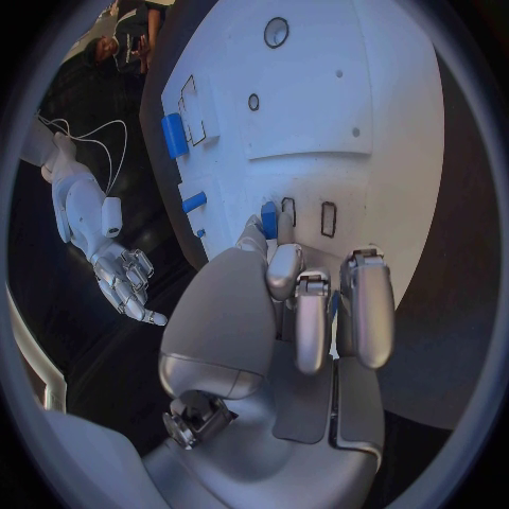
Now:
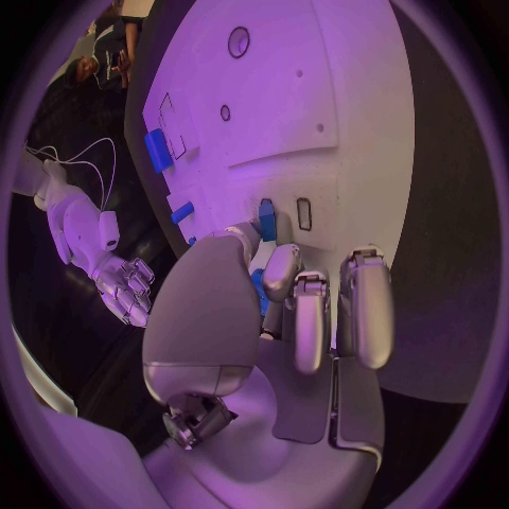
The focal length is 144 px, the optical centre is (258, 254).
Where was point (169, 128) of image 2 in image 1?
[189, 113]
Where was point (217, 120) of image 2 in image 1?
[244, 109]
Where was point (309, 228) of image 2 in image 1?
[331, 234]
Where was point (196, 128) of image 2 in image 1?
[218, 116]
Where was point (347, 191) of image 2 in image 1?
[374, 201]
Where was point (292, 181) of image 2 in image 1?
[319, 183]
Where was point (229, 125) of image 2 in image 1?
[256, 116]
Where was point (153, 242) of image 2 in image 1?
[157, 231]
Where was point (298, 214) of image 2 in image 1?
[322, 218]
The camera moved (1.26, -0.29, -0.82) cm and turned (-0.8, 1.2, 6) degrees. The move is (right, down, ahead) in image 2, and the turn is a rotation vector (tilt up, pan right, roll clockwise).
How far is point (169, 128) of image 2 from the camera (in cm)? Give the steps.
Same point in image 1: (189, 113)
Lens distortion: too large to triangulate
Depth by eye ≈ 14.2 cm
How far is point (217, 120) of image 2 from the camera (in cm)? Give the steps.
Same point in image 1: (244, 109)
Lens distortion: too large to triangulate
Depth by eye ≈ 11.3 cm
